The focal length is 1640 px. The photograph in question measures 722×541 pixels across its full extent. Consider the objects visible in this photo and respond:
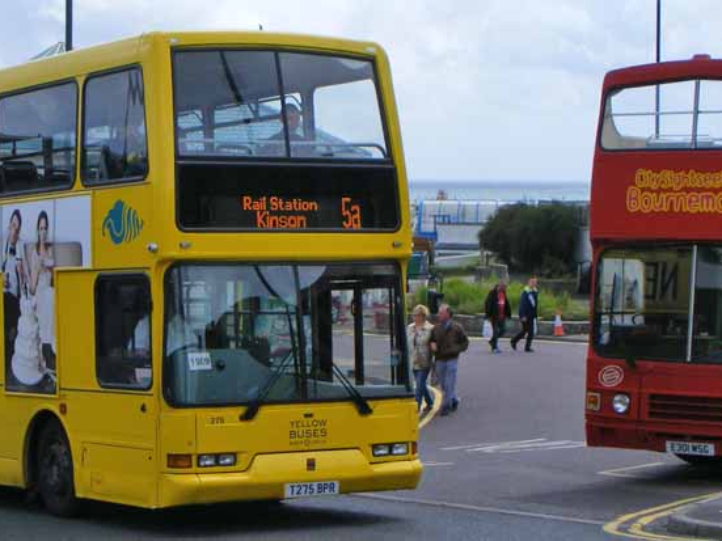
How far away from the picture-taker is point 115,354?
1375cm

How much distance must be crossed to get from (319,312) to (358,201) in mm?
1041

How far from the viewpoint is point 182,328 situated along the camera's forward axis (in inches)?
516

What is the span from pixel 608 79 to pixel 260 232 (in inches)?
234

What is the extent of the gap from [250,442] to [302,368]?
78 cm

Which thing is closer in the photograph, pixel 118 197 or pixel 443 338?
pixel 118 197

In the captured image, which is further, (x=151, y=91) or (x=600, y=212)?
(x=600, y=212)

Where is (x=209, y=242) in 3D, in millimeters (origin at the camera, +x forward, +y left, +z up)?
(13174, 1221, 221)

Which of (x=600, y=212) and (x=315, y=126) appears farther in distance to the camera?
(x=600, y=212)

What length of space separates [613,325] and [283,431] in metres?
5.25

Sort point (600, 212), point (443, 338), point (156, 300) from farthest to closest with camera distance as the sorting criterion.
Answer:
point (443, 338), point (600, 212), point (156, 300)

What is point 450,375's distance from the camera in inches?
1024

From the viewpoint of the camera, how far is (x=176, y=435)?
13.0 metres

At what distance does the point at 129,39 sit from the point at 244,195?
5.46ft

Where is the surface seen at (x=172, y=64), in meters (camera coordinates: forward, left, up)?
(13.30, 1.53, 1.67)

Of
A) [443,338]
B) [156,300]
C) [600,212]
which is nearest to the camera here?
[156,300]

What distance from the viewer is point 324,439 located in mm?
13508

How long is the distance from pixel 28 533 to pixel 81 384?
4.54 feet

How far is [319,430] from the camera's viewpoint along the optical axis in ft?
44.2

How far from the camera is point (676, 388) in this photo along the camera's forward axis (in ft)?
55.1

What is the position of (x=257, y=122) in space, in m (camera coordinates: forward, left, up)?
(13.62, 0.86, 1.23)

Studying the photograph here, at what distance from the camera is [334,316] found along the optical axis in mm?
13797

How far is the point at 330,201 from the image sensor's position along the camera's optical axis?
13782 millimetres
